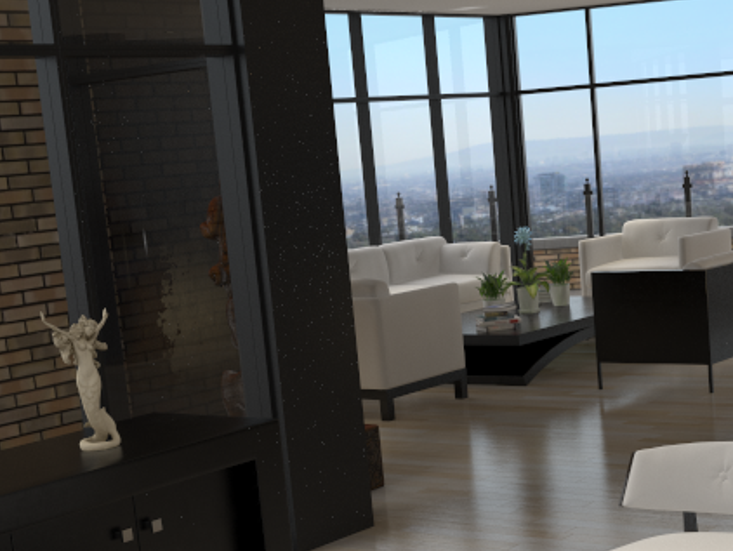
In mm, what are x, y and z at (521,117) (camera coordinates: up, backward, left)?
(1466, -14478, -1458)

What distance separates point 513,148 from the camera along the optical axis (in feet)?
47.2

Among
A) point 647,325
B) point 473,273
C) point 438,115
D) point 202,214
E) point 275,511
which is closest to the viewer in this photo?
point 275,511

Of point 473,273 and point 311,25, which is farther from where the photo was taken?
point 473,273

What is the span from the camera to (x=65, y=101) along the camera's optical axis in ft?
18.0

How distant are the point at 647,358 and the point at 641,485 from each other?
5.08 meters

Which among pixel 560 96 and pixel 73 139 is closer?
pixel 73 139

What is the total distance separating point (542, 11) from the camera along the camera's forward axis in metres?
14.3

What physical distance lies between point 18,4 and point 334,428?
2126 millimetres

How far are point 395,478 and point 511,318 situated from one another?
118 inches

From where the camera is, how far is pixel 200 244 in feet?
19.8

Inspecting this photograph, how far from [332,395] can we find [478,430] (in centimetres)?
238

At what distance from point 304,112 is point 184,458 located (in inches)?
77.1

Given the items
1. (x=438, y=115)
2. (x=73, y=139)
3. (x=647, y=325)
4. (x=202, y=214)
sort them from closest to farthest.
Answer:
(x=73, y=139)
(x=202, y=214)
(x=647, y=325)
(x=438, y=115)

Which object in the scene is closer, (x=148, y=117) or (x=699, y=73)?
(x=148, y=117)

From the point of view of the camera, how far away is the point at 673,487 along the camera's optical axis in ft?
14.5

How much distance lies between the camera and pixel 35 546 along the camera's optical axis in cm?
452

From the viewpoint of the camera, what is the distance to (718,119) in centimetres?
1390

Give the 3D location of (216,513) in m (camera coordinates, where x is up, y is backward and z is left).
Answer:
(-0.79, -5.07, 0.50)

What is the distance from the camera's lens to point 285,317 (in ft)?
20.4

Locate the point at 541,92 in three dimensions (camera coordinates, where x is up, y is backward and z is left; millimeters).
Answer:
(1681, -14397, -1627)

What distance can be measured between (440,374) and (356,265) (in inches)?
110

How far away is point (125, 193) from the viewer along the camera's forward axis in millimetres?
5746
